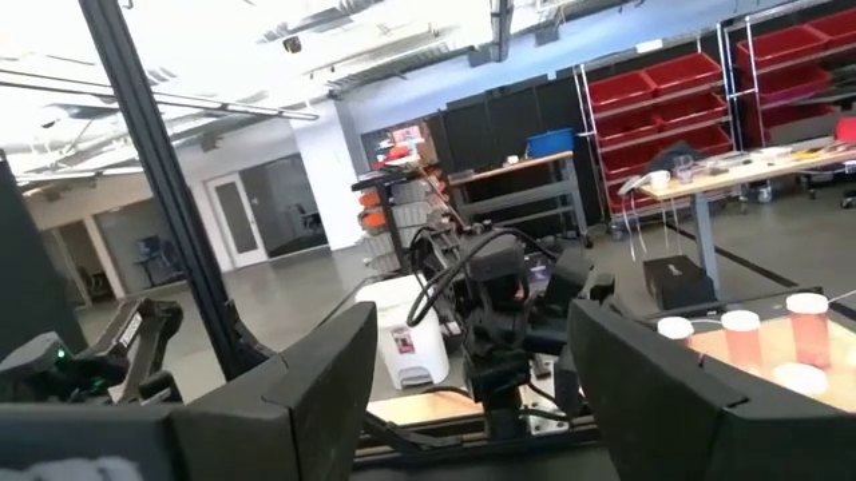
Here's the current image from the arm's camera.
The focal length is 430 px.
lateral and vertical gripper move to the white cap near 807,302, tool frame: 32 cm right, 12 cm down.
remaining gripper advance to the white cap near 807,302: 23 cm.
